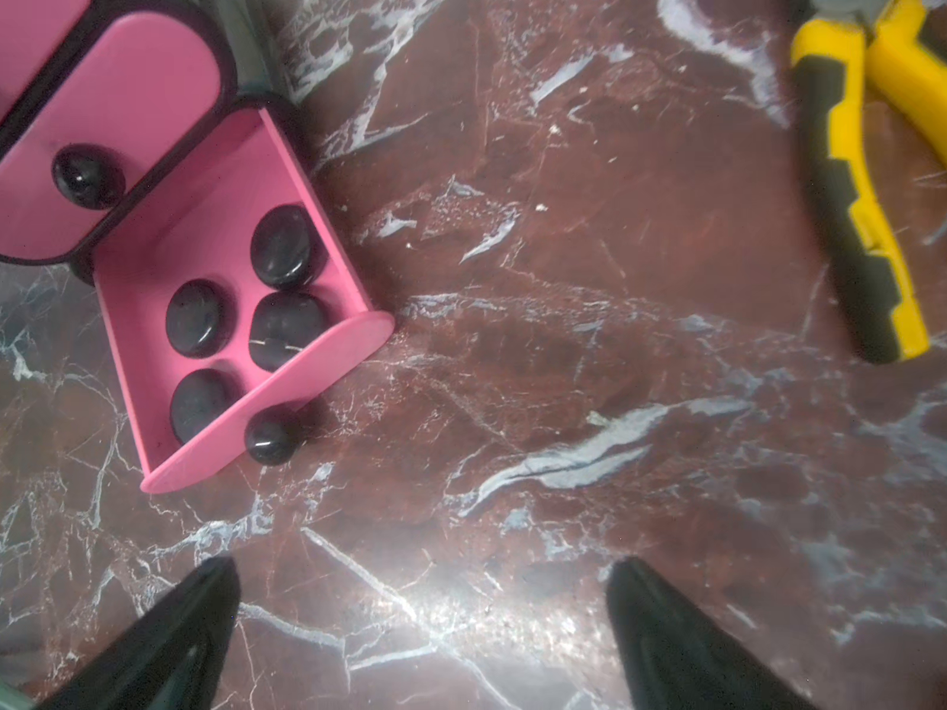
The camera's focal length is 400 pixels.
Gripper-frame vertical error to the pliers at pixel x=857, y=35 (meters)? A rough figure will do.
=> Move the gripper 0.12 m up.
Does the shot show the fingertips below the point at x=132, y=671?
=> No.
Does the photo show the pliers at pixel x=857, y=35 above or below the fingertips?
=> In the photo, the pliers at pixel x=857, y=35 is above the fingertips.
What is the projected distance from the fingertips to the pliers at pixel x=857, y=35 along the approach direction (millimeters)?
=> 118 mm along the approach axis.
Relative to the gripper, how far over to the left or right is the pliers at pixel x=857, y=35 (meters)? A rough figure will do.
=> 0.16 m right.
